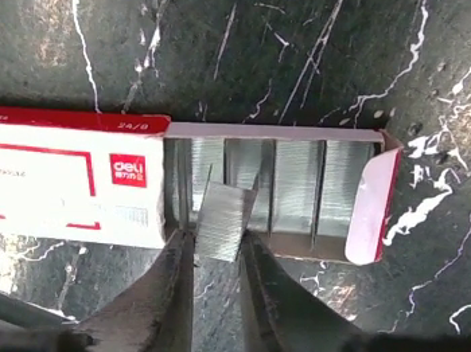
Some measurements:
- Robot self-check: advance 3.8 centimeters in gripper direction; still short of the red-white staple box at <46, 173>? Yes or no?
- no
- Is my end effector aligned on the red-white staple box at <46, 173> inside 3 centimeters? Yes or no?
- no
